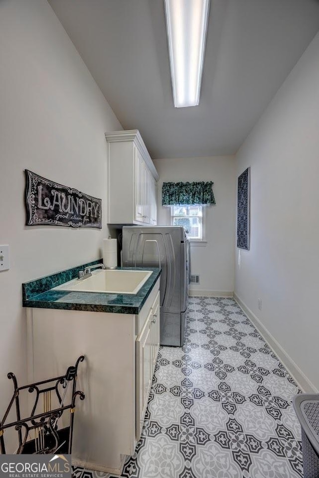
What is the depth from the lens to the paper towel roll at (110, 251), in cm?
196.0
